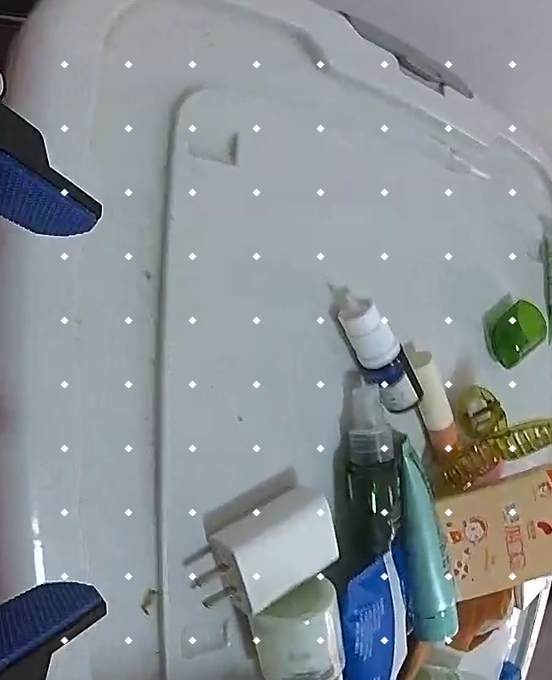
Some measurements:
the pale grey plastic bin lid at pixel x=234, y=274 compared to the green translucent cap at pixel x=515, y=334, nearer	pale grey plastic bin lid
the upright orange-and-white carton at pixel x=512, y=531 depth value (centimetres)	27.4
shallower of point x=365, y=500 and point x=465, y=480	point x=365, y=500
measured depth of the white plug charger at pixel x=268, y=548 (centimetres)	20.4
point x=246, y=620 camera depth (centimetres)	22.4
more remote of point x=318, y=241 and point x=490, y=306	point x=490, y=306
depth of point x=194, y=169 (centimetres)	21.1
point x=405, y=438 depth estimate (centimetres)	28.1
